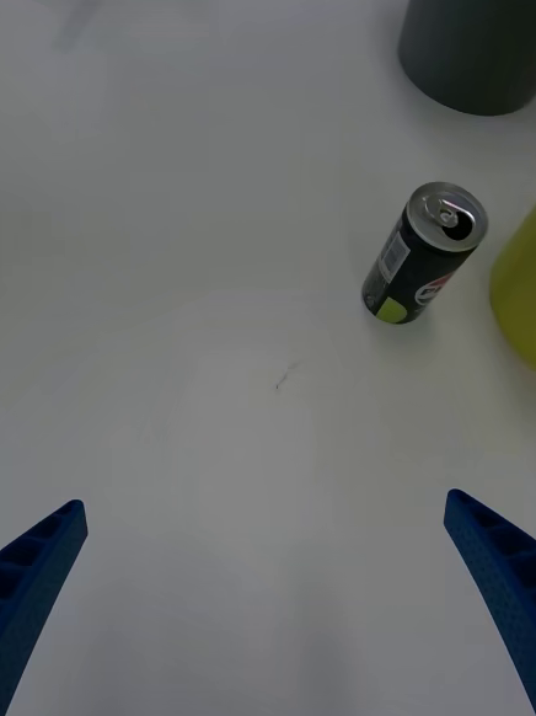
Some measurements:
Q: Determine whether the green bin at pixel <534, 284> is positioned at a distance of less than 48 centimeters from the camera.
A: yes
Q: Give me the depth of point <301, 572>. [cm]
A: 30.3
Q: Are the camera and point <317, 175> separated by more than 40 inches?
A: no
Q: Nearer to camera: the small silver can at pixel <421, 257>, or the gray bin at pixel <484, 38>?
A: small silver can
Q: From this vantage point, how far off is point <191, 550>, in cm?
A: 29.6
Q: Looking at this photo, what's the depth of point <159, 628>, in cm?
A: 27.7
